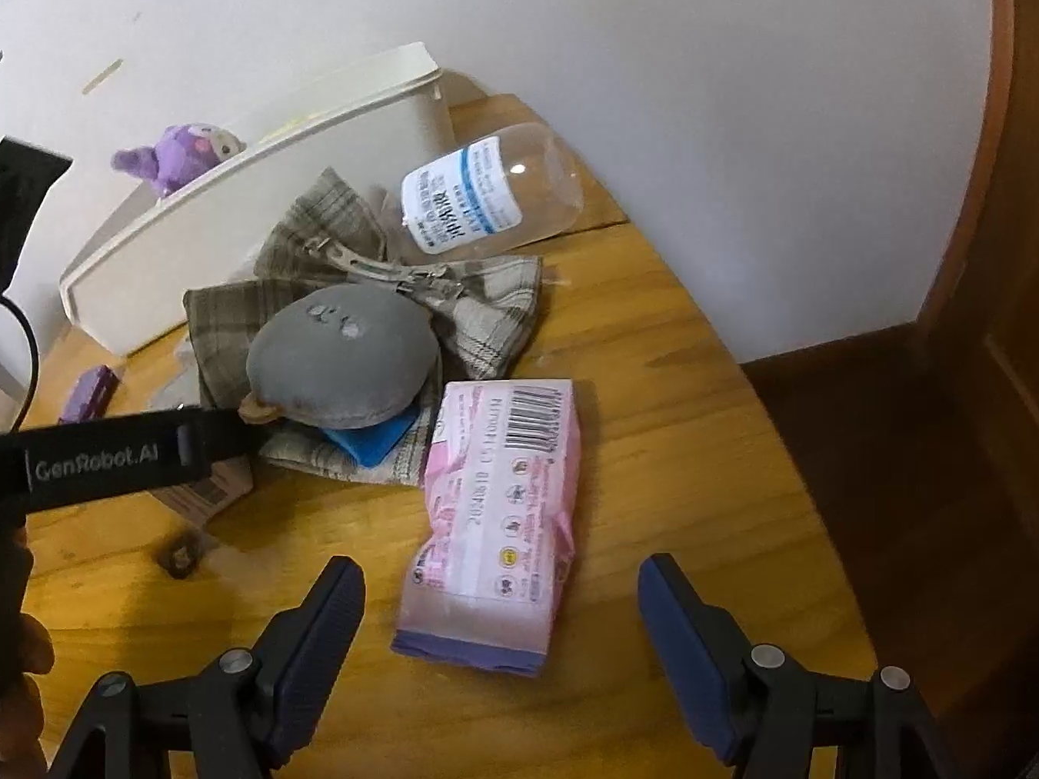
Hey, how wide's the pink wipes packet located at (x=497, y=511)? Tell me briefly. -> To grasp the pink wipes packet located at (x=497, y=511), the gripper must open about 4 centimetres.
